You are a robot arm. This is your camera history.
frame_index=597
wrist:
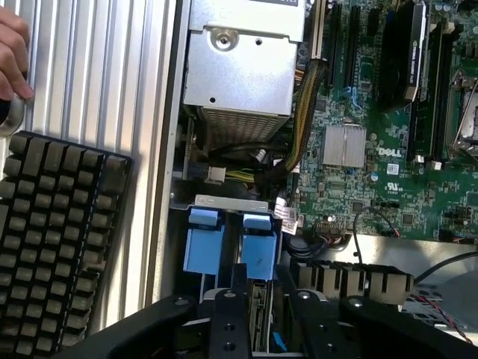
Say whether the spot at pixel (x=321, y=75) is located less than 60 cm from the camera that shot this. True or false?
true
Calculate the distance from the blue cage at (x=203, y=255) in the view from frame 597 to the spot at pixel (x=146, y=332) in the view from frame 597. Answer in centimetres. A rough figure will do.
9 cm
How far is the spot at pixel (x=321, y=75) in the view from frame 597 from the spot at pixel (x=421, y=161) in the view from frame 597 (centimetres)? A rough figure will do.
15 cm
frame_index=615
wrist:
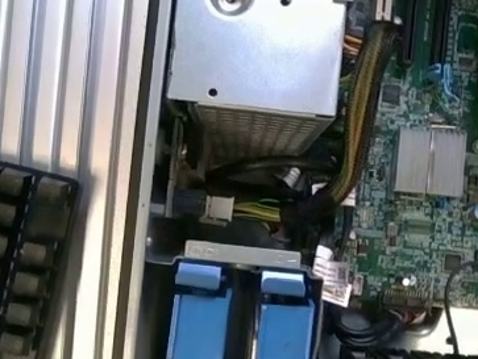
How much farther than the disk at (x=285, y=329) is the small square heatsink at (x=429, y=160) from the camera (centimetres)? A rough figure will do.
14 cm
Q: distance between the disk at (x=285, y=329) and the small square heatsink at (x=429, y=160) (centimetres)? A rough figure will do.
19 cm
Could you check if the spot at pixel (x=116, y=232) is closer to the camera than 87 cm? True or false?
true
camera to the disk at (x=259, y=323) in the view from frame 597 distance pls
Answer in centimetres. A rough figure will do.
19 cm
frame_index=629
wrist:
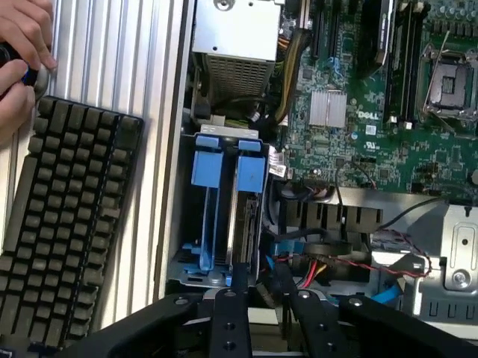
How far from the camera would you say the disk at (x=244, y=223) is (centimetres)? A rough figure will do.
23 cm
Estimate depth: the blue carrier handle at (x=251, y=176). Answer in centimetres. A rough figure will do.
23 cm
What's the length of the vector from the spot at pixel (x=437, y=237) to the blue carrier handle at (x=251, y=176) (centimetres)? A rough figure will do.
22 cm
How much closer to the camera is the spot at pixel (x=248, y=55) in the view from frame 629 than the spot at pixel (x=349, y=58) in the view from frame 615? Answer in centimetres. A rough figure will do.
10 cm
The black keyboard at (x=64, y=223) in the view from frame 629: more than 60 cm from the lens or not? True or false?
false
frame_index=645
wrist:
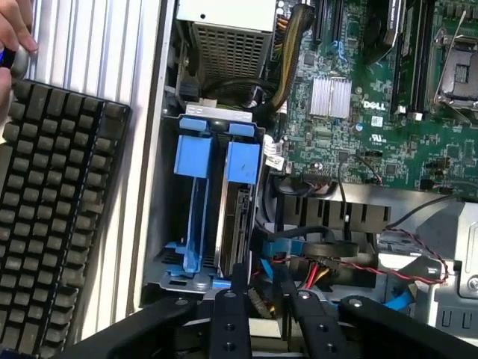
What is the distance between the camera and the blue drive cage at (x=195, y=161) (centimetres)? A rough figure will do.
20 cm
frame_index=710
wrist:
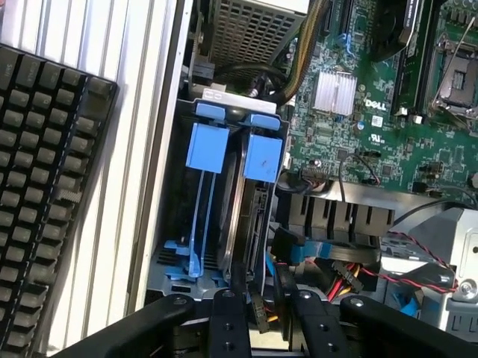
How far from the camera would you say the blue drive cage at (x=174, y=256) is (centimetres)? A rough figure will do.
21 cm
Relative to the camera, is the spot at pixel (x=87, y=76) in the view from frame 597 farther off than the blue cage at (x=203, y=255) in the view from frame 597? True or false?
true
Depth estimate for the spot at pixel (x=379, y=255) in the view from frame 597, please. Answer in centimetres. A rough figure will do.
33 cm
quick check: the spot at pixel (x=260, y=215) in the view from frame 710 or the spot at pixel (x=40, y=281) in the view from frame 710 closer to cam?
the spot at pixel (x=260, y=215) in the view from frame 710
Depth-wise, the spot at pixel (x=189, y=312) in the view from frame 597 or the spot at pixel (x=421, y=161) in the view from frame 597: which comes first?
the spot at pixel (x=189, y=312) in the view from frame 597
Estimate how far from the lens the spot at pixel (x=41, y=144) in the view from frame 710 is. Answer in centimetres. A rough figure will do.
27 cm
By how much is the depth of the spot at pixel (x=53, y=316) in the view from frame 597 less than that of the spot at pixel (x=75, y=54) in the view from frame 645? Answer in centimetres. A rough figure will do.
5 cm
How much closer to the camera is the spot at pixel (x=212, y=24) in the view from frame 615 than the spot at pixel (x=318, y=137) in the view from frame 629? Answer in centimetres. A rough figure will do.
17 cm
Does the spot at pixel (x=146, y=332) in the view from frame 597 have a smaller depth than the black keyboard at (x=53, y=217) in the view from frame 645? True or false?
true
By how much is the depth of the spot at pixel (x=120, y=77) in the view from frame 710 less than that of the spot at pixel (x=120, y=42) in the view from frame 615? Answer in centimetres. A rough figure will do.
6 cm
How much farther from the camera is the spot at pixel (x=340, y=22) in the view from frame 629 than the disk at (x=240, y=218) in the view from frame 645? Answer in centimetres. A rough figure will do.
17 cm
